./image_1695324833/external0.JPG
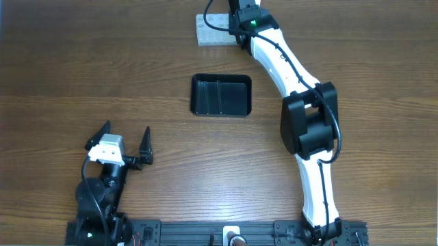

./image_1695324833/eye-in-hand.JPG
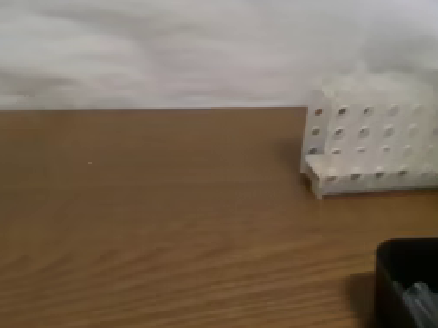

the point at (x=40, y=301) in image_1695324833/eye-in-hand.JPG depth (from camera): 35.4 centimeters
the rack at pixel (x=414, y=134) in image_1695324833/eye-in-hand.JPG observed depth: 48.5 centimeters
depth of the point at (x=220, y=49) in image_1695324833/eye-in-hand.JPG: 61.7 centimeters
